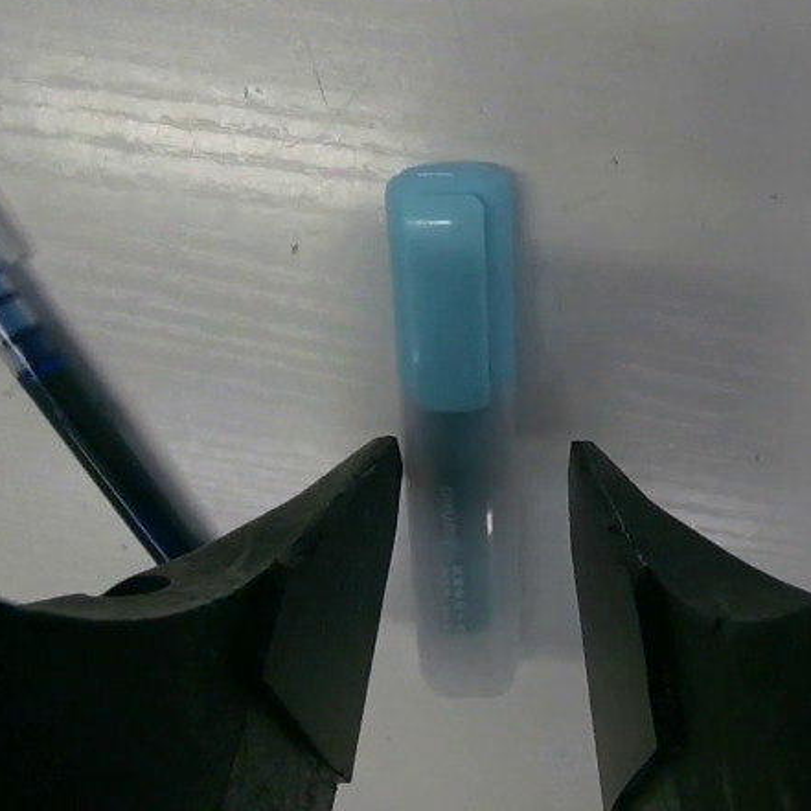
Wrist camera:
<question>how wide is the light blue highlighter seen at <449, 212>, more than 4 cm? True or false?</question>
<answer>false</answer>
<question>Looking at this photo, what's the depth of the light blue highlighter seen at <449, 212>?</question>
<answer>~131 mm</answer>
